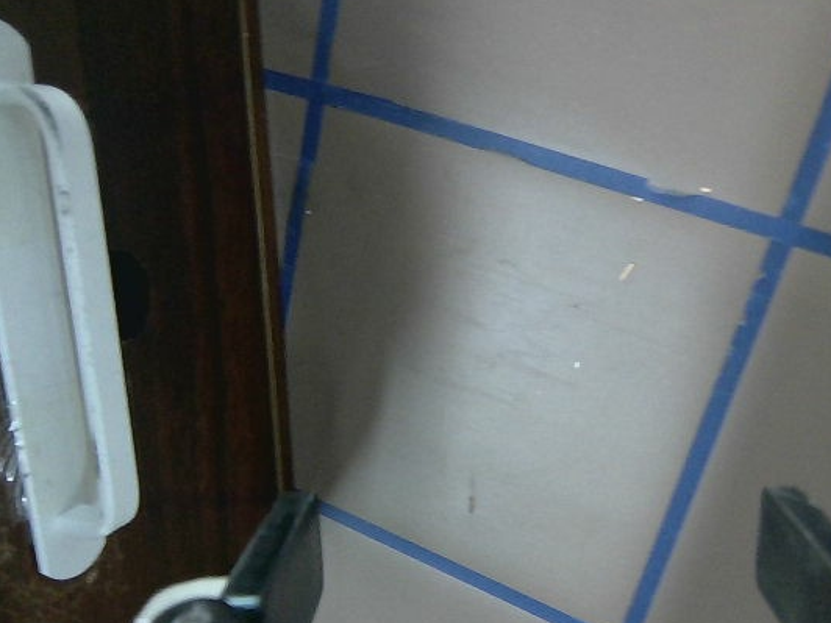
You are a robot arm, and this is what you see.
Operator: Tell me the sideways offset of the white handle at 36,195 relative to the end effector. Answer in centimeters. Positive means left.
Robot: 16.7
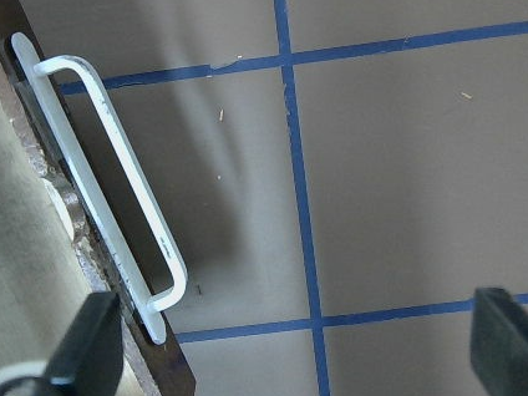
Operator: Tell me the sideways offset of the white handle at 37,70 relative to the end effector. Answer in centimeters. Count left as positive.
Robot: 13.8
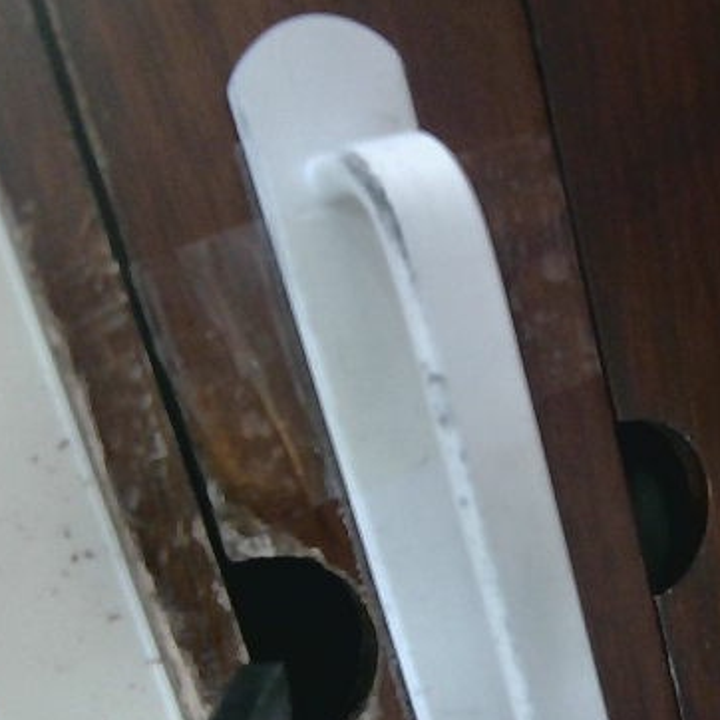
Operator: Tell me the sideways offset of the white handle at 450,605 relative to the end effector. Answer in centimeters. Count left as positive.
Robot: 2.0
